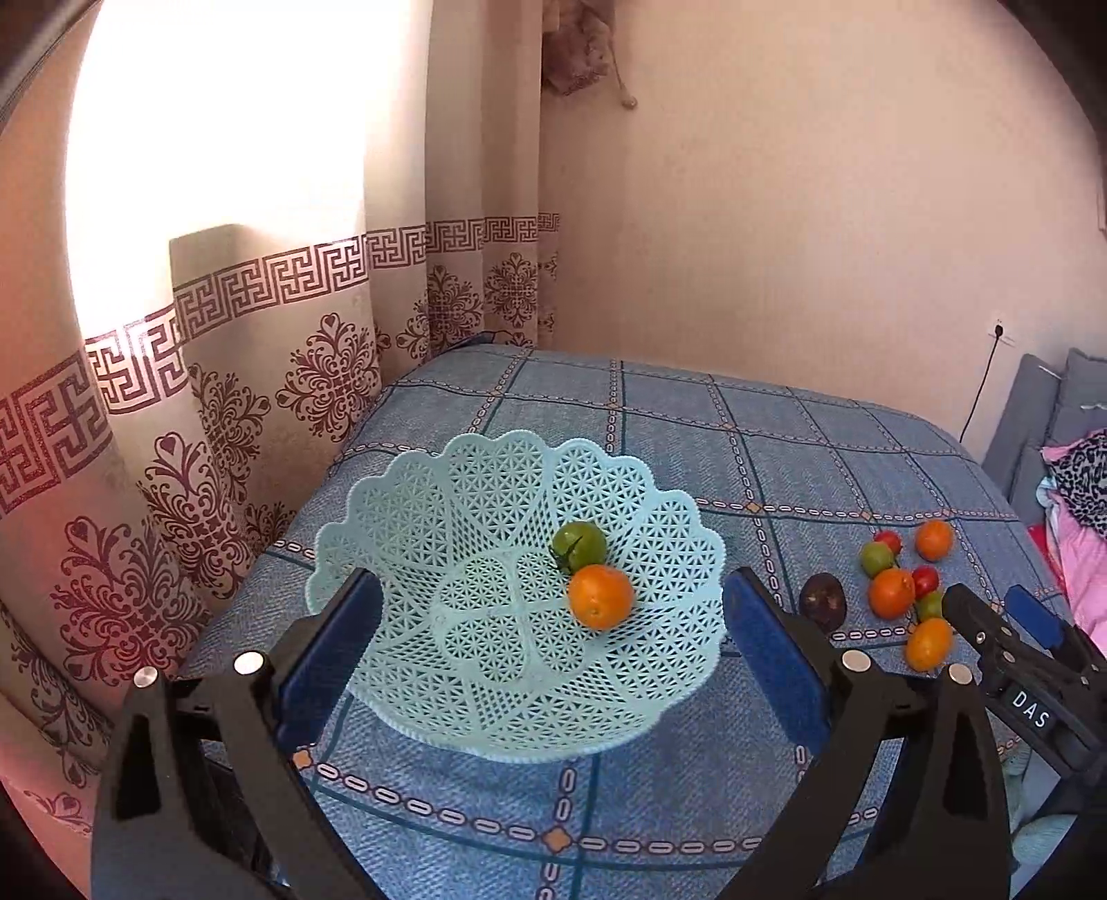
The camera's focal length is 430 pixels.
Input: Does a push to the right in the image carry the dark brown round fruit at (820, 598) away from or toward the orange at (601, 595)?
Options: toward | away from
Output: away from
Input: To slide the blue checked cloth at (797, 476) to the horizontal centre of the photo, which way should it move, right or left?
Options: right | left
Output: left
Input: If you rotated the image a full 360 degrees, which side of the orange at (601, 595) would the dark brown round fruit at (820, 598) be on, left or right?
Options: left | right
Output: right
